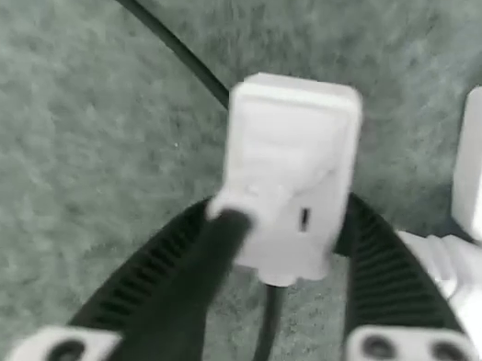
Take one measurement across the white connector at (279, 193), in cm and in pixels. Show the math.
Real span ≈ 6.0 cm
Edge pixels: (262, 280), (303, 79)
Apparent span = √((303 - 262)² + (280 - 79)²) = 205 px
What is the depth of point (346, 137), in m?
0.108
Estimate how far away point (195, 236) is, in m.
0.107
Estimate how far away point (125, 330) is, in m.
0.076
